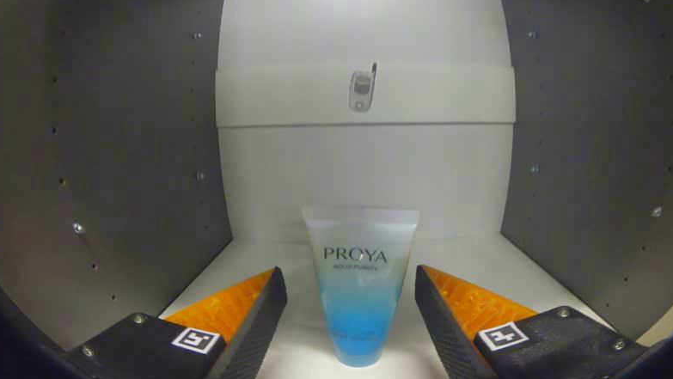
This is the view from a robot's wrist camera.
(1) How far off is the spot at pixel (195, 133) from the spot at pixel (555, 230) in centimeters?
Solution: 36.1cm.
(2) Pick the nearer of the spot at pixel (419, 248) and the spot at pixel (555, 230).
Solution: The spot at pixel (555, 230).
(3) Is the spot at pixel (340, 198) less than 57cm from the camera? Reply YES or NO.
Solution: YES.
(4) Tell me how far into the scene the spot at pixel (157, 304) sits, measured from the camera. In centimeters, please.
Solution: 17.8cm.
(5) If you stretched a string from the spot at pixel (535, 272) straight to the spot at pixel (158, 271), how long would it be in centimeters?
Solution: 34.4cm.
